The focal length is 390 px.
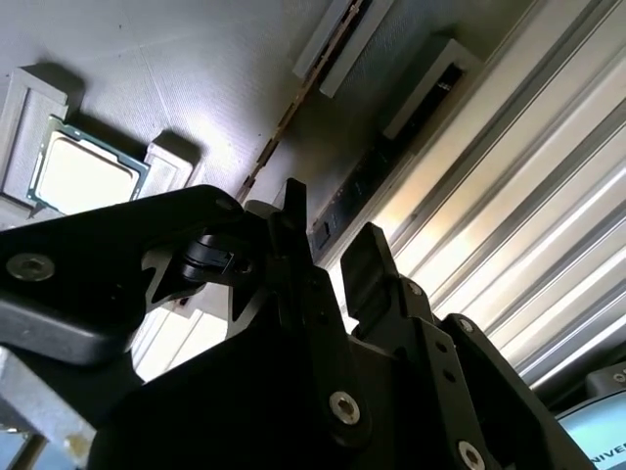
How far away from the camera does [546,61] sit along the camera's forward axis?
147 millimetres

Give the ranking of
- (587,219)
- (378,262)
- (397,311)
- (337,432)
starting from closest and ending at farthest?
(337,432), (397,311), (378,262), (587,219)

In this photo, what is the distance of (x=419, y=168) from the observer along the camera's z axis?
16.7 cm

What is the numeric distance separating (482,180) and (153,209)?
0.139 m

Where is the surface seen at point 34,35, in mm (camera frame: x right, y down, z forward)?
(-96, -68, 132)

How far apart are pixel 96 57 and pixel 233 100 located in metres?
0.050

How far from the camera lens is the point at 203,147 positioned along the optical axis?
0.154 meters

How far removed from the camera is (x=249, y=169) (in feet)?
0.522

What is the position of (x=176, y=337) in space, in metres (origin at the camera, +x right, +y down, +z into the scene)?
(-0.075, 0.057, 0.213)

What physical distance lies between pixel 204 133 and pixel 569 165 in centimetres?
15.6

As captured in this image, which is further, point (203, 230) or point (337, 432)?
point (203, 230)

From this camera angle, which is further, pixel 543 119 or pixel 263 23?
pixel 543 119

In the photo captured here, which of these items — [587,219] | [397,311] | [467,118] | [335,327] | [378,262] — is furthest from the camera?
[587,219]

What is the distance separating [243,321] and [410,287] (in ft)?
0.170

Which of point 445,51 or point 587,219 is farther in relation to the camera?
point 587,219

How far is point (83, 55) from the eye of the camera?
13.6 centimetres

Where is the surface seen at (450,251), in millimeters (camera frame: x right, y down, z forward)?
(68, 8, 189)

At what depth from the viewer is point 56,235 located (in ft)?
0.239

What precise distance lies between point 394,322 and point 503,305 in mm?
131

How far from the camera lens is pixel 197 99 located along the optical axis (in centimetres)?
14.5

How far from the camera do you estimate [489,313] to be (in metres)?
0.209

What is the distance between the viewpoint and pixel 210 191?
0.108 m

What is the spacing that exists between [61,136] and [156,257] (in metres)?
0.089
